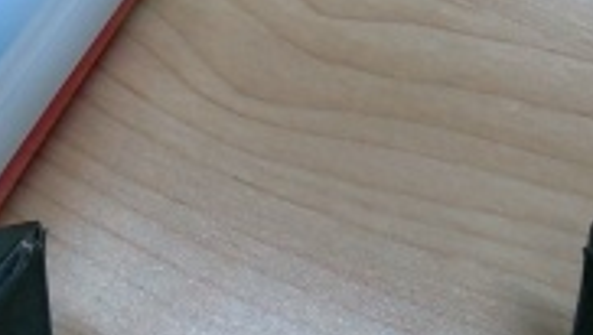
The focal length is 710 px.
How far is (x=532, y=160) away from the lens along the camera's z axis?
0.13m

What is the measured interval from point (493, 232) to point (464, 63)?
1.41 inches

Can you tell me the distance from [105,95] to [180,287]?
0.04 meters

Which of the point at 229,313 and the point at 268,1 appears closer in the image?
the point at 229,313

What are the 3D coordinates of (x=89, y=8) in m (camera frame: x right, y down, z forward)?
(-0.034, -0.026, 0.117)

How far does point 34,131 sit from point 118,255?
0.078 ft

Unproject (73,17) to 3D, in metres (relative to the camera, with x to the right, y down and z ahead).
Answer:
(-0.036, -0.024, 0.113)

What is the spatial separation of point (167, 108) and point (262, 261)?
0.04m

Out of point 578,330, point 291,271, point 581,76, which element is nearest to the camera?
point 578,330

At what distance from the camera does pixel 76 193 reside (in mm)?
118

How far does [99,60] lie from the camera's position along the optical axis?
5.26 inches

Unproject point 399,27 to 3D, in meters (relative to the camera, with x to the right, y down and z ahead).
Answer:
(0.020, -0.027, 0.141)

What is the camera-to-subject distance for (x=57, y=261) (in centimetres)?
11.1

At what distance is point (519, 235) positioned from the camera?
0.12 m

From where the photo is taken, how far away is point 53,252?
11.2 cm

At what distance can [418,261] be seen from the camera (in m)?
0.11

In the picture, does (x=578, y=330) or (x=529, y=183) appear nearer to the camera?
(x=578, y=330)

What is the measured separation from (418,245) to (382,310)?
13 millimetres

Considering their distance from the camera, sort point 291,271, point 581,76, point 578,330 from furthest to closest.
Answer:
point 581,76 → point 291,271 → point 578,330

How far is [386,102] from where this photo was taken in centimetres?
13.1

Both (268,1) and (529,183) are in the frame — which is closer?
(529,183)

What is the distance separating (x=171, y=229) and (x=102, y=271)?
0.01 m

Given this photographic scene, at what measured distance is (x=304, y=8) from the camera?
14.3 centimetres
